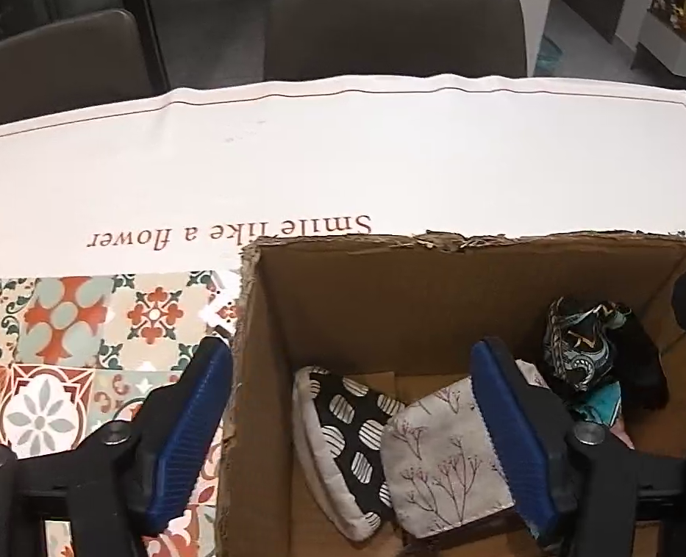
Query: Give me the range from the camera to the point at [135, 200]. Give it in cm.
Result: 42.4 cm.
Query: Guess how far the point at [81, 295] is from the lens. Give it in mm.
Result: 357 mm.
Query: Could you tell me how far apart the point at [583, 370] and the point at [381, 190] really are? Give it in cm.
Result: 27.3 cm.
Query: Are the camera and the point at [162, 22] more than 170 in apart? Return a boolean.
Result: False
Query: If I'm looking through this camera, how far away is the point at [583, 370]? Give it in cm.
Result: 20.4 cm.
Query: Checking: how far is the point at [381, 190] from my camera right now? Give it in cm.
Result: 42.7 cm.
